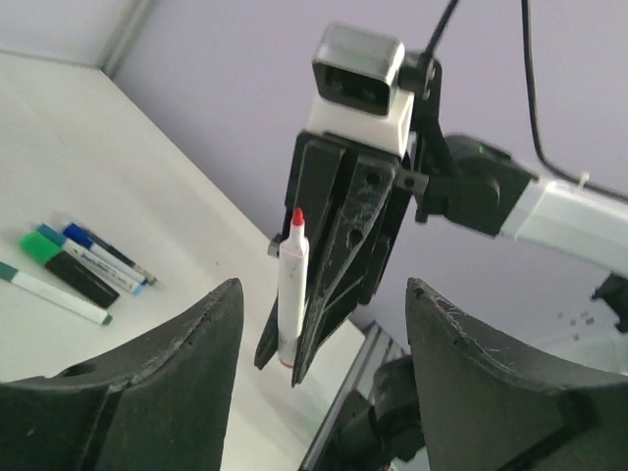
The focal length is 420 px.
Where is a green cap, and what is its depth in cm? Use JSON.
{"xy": [39, 247], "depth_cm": 41.3}
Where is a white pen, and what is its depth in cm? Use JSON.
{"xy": [293, 254], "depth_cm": 17.9}
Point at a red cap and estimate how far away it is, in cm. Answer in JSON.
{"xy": [296, 213], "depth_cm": 17.0}
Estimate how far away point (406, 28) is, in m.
0.677
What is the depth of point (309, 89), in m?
0.739
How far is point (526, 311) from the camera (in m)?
0.718
